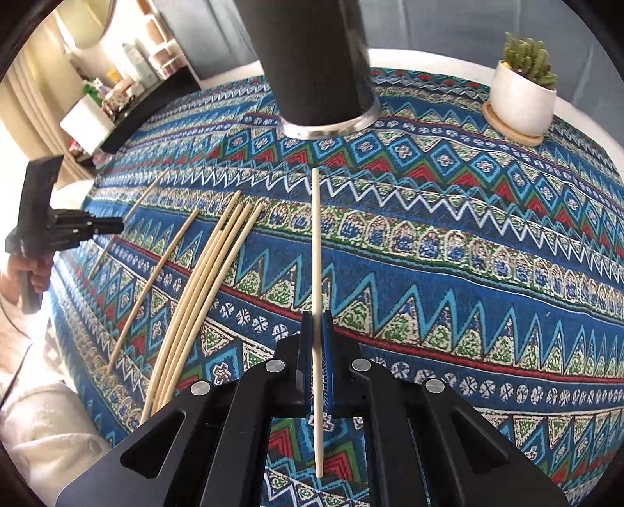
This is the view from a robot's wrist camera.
From the spot at (475, 219), how far is the spot at (270, 355)? I need it in millimeters. Just the number.
Answer:
164
From the spot at (376, 67), how far is the spot at (335, 69)? I need it in millimeters. Just the number.
Answer:
198
From the spot at (420, 161), how far is the spot at (350, 197)? I need it in millimeters. Just the number.
Answer:
72
Let me know the depth of the spot at (175, 124). I need it in millimeters. Just the number.
Answer:
357
How far is the spot at (350, 197) from where the picture was taken? I need it in millimeters. Just the number.
Answer:
169
How far away does the spot at (376, 67) sit from the point where this was shot? I need it in millimeters. Just the number.
Answer:
273
